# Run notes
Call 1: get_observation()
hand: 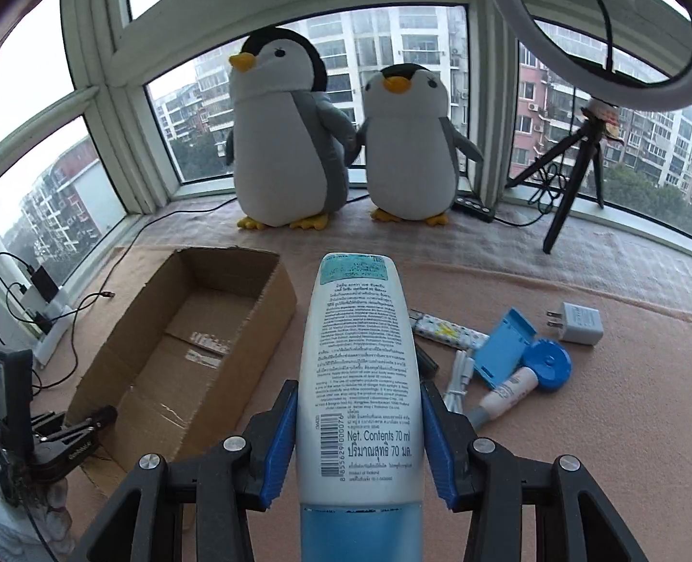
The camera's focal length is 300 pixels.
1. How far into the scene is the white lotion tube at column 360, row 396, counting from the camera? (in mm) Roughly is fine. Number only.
95
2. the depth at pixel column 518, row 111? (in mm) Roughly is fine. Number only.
334
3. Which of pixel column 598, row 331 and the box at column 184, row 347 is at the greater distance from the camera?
box at column 184, row 347
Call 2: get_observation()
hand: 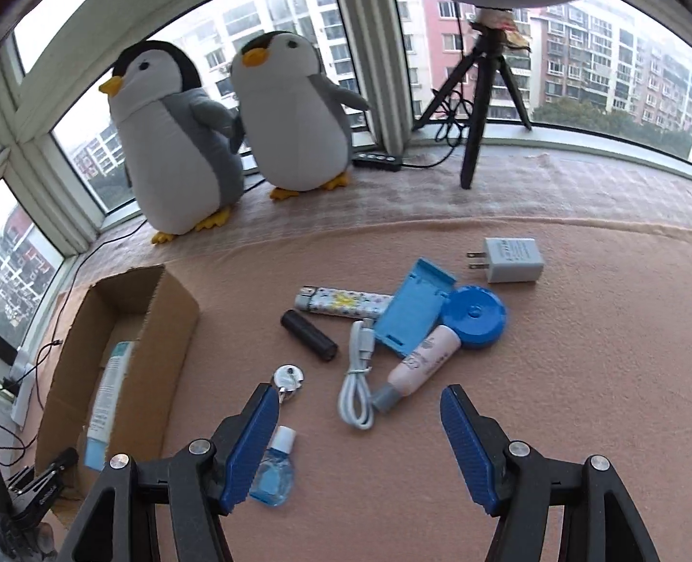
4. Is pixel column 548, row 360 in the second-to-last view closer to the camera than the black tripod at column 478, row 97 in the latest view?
yes
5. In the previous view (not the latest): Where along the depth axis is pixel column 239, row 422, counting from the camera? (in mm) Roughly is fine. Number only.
225
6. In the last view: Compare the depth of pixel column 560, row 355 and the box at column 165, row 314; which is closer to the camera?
pixel column 560, row 355
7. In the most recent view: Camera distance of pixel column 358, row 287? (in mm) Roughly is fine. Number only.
254
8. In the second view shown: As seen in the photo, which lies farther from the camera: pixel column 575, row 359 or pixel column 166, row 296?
pixel column 166, row 296
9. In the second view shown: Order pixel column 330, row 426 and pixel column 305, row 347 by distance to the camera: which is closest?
pixel column 330, row 426
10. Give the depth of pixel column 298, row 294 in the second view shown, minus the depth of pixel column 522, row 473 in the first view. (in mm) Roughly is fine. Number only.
191
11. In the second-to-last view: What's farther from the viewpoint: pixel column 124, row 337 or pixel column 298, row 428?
pixel column 124, row 337
